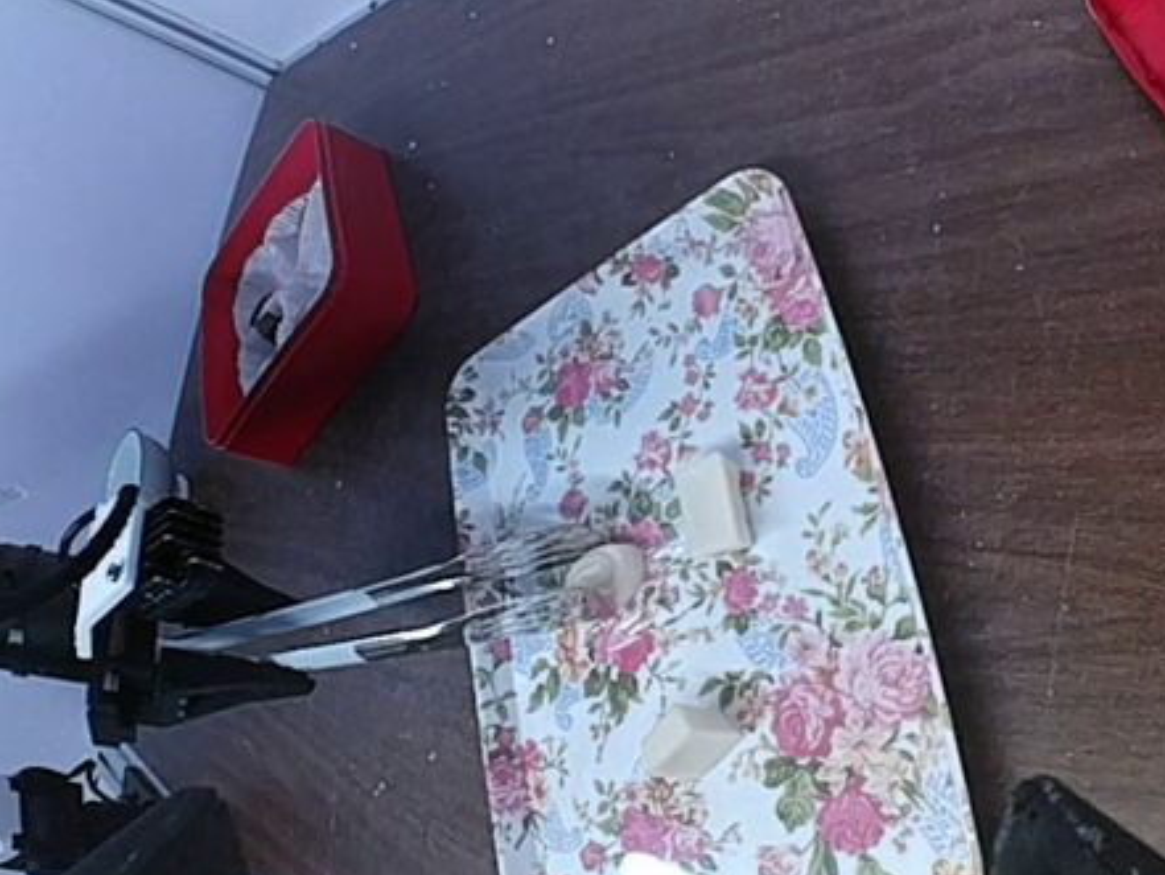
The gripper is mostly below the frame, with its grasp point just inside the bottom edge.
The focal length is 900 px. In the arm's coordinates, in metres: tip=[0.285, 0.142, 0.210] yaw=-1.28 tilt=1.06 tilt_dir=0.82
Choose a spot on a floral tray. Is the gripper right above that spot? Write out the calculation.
Floral tray: pixel (828, 844)
Spot straight below the gripper: (1071, 756)
Error right in the image ~ -0.086 m
Error up in the image ~ -0.022 m
Image right, in the arm's axes = (cos(yaw), sin(yaw)) = (cos(-1.28), sin(-1.28)) = (0.287, -0.958)
Image up, in the arm's axes = (-sin(yaw), cos(yaw)) = (0.958, 0.287)
Move = error right * image right + error up * image up = -0.086 * (0.287, -0.958) + (-0.022) * (0.958, 0.287) = (-0.046, 0.076) m
New position = tip + move = (0.285, 0.142) + (-0.046, 0.076) = (0.239, 0.218) m
Distance to move = sqrt((-0.046)**2 + 0.076**2) = 0.089 m
Lined up (within 0.02 m)? 0.089 >= 0.02, so no
